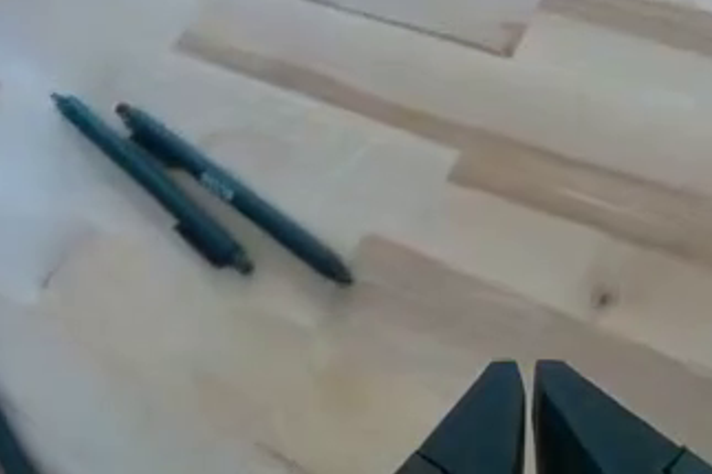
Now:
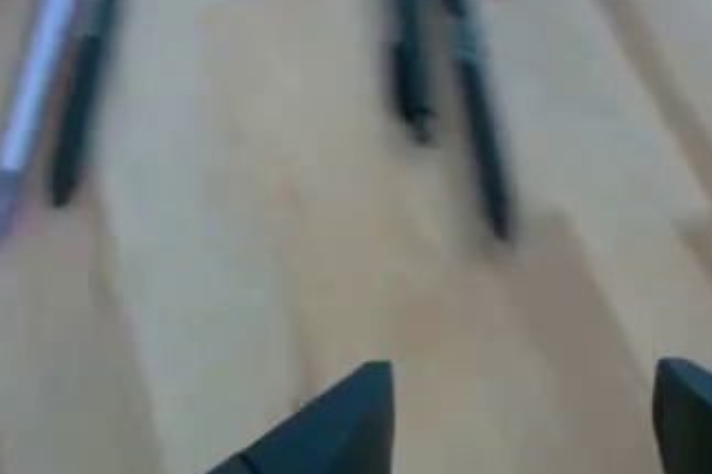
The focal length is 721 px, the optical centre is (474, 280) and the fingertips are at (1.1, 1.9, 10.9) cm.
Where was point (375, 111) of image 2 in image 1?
[199, 275]
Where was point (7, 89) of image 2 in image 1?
out of view
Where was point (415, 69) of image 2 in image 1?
[203, 230]
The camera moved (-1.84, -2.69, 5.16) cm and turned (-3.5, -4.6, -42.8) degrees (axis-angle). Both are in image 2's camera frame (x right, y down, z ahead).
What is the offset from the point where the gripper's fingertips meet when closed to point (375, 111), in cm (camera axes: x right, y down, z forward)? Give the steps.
Same point in image 1: (199, 275)
Lens distortion: small
Without the rotation = (199, 275) rotated by (3.5, 4.6, 42.8) degrees = (346, 73)
Parallax in y = 73 − 111 = -38 px
Pixels from centre = 73 − 280 = -207 px
Depth = (focal length × move down − pixels from centre × move ahead) ÷ parallax = (721 × (-2.69) − (-207) × 5.16) ÷ (-38) = (-1939.49 − (-1068.12)) ÷ (-38) = -871.37 ÷ (-38) = 22.9 cm
Right of the camera = (x − centre x) × depth ÷ focal length = (375 − 474) × 22.9 ÷ 721 = -3.1 cm
Down from the camera = (y − centre y) × depth ÷ focal length = (111 − 280) × 22.9 ÷ 721 = -5.4 cm
Offset = (right, down, depth) − fingertips = (-3.1, -5.4, 22.9) − (1.1, 1.9, 10.9) = (-4.2, -7.3, 12.0) cm
Is that point where the fingertips would close? no
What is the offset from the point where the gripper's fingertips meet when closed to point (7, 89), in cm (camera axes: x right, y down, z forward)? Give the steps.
Same point in image 1: out of view, so can't triangulate
Depth ≈ 24.6 cm
Right of the camera ≈ -16.1 cm
Down from the camera ≈ -6.6 cm
Offset = (right, down, depth) − fingertips = (-16.1, -6.6, 24.6) − (1.1, 1.9, 10.9) = (-17.2, -8.5, 13.7) cm
Is that point where the fingertips would close? no
